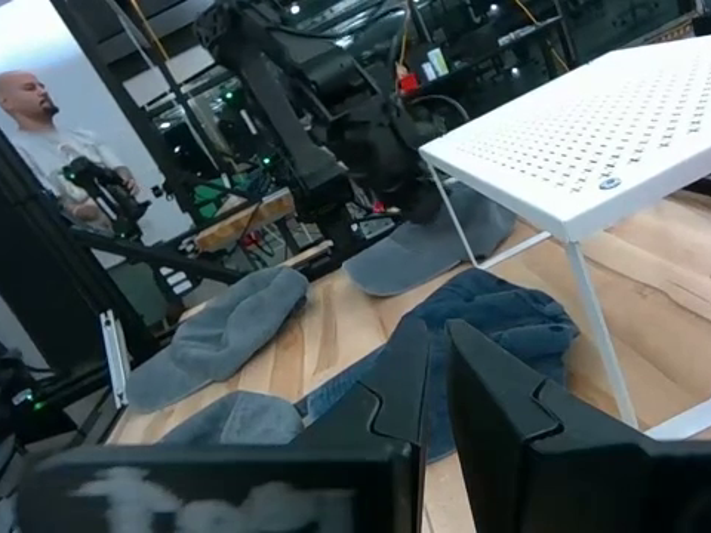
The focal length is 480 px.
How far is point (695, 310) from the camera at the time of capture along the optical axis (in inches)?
12.90

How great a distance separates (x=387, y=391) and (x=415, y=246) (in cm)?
56.6

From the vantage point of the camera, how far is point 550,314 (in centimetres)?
37.8

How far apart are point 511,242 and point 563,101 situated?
21.6 centimetres

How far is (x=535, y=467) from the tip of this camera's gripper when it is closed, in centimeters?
5.3

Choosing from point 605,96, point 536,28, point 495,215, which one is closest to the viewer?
point 605,96

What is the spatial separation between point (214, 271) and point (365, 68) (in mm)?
394

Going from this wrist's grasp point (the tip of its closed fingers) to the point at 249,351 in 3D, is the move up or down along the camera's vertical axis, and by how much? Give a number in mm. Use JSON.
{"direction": "down", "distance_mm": 88}

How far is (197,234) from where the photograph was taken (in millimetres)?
1919

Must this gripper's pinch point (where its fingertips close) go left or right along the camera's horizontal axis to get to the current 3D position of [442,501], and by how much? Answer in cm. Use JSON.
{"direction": "right", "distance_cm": 3.5}

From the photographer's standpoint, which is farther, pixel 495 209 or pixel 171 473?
pixel 495 209

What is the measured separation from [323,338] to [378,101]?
28.3cm

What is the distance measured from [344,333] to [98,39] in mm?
1682

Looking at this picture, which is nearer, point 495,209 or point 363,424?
point 363,424

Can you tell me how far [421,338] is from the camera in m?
0.094

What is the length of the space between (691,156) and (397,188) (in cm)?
39.6

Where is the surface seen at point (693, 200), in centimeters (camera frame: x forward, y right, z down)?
(45.0, 34.0, -6.6)

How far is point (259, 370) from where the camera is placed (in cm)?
59.5

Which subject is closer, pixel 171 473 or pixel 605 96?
pixel 171 473

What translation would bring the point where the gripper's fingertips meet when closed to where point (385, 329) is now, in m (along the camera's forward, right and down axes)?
(0.423, 0.014, 0.051)

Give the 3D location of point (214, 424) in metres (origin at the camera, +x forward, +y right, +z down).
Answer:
(0.453, -0.127, 0.144)

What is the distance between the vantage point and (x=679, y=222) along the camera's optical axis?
16.94 inches

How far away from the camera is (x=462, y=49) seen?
411.6 cm

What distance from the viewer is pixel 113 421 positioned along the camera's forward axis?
26.51 inches

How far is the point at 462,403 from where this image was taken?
0.287ft

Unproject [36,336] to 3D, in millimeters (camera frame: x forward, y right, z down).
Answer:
(3895, -2428, 539)

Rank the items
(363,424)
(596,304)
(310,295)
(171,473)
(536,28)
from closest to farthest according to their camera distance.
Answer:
1. (171,473)
2. (363,424)
3. (596,304)
4. (310,295)
5. (536,28)
